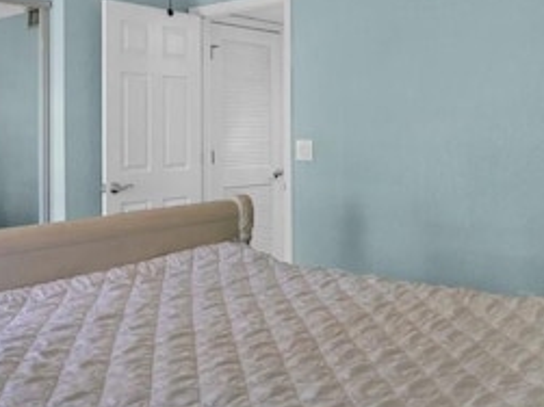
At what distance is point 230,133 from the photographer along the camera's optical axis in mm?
4778

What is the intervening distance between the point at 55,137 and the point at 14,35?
0.64m

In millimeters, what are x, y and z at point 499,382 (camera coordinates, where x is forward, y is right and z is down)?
(1528, 502, 389)

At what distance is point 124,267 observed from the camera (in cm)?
250

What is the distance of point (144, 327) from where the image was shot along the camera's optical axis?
189 centimetres

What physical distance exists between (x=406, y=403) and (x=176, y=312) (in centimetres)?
85

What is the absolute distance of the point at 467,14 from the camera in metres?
3.26

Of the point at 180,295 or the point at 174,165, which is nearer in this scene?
the point at 180,295

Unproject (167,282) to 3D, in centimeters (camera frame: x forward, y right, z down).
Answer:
(236, -36, 27)

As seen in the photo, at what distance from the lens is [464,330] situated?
1.89 meters

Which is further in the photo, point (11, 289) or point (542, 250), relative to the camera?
point (542, 250)

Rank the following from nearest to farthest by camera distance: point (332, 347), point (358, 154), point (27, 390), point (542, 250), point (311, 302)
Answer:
point (27, 390)
point (332, 347)
point (311, 302)
point (542, 250)
point (358, 154)

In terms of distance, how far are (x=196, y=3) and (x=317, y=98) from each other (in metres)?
1.27

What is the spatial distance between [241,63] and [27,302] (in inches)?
123

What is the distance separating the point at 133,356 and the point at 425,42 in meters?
2.42

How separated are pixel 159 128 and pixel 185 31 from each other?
0.69 meters

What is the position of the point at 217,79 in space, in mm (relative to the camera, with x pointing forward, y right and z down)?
(4629, -385, -887)

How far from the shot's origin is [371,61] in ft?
11.9

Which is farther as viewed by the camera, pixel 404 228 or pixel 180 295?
pixel 404 228

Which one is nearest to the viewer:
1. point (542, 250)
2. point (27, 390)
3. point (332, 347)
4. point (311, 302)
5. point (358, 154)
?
point (27, 390)

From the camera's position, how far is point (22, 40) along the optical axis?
382 cm

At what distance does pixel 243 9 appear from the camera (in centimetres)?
427

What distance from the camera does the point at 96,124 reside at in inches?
159
